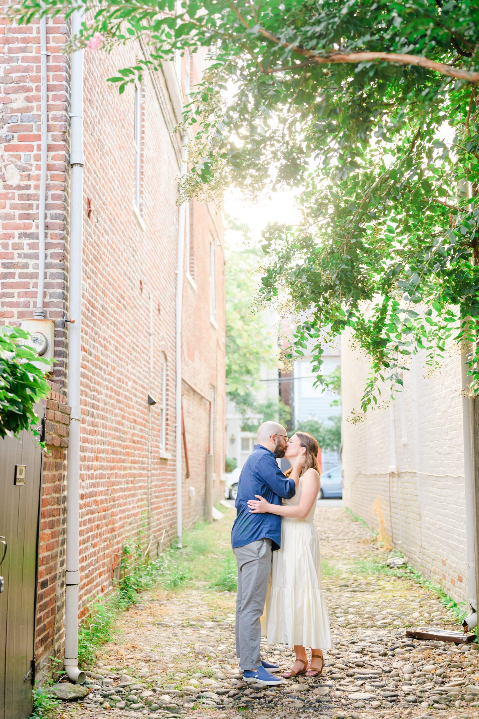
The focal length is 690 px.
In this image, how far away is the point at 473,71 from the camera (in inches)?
149

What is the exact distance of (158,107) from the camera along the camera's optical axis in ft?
36.0

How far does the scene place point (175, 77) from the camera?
11.6 metres

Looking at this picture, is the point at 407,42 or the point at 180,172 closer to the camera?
the point at 407,42

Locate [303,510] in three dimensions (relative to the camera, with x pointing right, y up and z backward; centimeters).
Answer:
(47, -112, -508)

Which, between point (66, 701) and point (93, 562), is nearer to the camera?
point (66, 701)

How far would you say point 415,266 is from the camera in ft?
15.9

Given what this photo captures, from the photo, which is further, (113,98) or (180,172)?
(180,172)

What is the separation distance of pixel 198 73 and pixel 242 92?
14.6 meters

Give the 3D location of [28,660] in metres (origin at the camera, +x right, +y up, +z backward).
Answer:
(-1.31, -1.87, -4.27)

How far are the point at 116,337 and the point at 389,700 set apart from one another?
15.0 ft

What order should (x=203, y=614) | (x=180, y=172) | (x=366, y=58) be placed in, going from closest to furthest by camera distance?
(x=366, y=58) → (x=203, y=614) → (x=180, y=172)

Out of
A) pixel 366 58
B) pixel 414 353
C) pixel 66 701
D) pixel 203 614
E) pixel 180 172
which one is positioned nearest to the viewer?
pixel 366 58

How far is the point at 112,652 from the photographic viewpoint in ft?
19.0

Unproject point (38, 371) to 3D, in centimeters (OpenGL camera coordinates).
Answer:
(-92, -5, -315)

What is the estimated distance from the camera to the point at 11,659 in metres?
3.92

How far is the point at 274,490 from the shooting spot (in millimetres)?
5125

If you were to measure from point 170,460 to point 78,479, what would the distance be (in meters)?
6.50

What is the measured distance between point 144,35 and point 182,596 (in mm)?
6499

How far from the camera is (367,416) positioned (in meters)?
15.0

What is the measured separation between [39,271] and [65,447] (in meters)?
1.39

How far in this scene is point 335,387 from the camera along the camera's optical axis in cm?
614

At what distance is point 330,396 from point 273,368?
19.6ft
